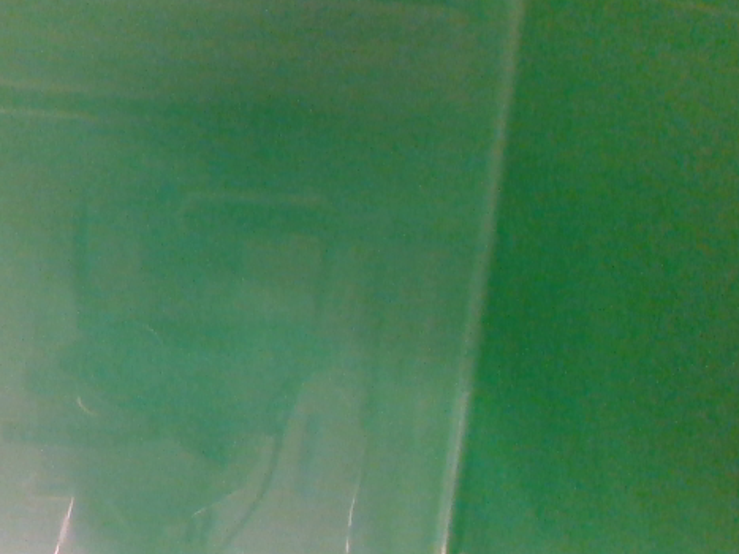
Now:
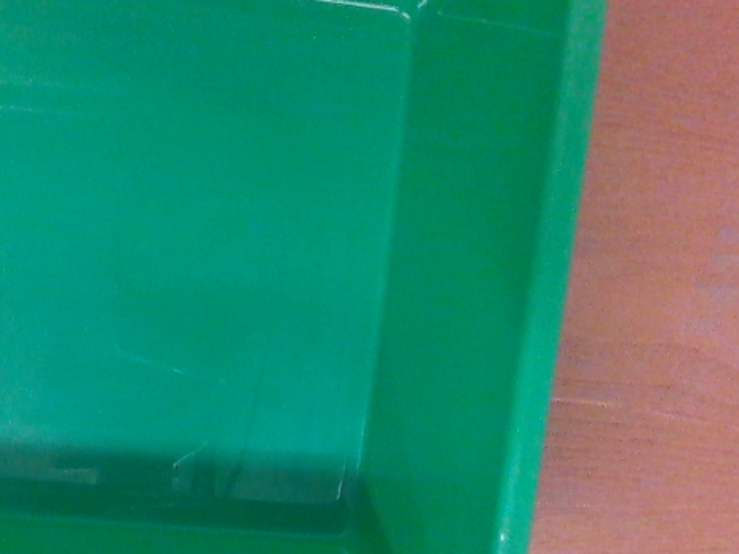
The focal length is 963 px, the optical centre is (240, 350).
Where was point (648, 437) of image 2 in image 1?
out of view
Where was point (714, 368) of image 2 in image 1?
out of view
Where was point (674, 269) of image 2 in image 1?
out of view
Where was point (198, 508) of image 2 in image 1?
out of view
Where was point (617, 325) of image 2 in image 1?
out of view
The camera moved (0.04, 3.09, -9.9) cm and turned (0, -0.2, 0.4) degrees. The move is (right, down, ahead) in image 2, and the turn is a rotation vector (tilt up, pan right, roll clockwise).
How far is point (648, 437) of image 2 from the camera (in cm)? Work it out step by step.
Match in image 1: out of view, so can't triangulate
Depth ≈ 27.6 cm
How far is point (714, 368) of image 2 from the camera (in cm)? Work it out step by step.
Match in image 1: out of view, so can't triangulate
Depth ≈ 27.4 cm
